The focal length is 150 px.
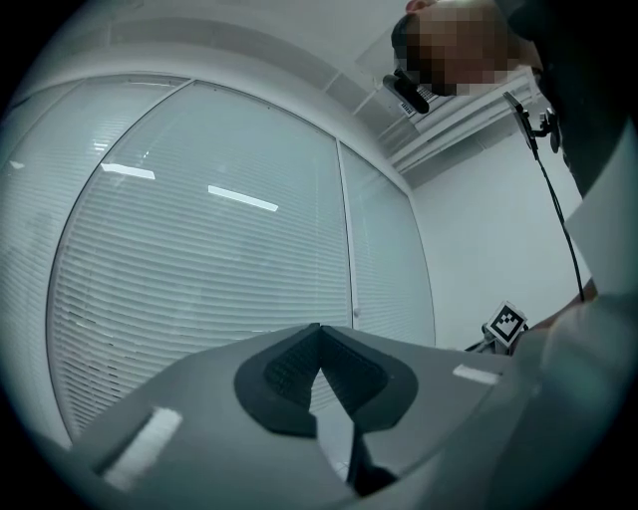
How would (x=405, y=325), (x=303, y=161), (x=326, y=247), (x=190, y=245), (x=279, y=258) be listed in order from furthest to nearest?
(x=405, y=325) > (x=303, y=161) > (x=326, y=247) > (x=279, y=258) > (x=190, y=245)

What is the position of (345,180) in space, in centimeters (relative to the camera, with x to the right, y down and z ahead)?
(16.1, -44.5, 86.4)

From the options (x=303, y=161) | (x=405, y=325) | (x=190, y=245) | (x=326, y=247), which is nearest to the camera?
(x=190, y=245)

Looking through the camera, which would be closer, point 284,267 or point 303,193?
point 284,267

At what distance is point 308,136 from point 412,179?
1.783 metres

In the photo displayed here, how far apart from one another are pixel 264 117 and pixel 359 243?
91.8 cm

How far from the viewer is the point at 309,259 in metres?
0.581

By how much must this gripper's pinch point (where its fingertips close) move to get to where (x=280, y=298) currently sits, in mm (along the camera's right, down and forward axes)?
(-135, 96, 366)

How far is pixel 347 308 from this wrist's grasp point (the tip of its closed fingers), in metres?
0.551

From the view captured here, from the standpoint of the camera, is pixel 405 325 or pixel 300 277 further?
pixel 405 325

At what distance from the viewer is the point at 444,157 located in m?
1.536

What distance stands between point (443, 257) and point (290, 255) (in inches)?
63.01

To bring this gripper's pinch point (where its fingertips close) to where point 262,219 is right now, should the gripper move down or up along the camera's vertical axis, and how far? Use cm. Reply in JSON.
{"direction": "up", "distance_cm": 17.3}

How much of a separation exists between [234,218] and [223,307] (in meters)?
0.282

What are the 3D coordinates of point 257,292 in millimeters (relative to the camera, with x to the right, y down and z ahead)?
(-191, 122, 440)

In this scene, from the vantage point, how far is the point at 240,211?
47.4cm

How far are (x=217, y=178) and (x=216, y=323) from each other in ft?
1.576

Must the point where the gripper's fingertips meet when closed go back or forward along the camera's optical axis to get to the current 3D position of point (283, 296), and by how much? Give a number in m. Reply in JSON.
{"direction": "forward", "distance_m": 0.373}

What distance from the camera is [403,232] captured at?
1.183 m

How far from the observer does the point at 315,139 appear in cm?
86.7

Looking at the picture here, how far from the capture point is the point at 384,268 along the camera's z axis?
33.22 inches

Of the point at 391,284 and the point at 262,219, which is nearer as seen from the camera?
the point at 262,219

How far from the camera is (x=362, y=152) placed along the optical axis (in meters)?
1.197

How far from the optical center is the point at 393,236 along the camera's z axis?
1041mm

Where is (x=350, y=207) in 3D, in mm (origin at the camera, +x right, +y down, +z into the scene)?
(176, -257, 821)

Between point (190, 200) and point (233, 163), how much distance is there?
9.12 inches

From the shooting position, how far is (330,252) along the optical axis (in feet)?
2.137
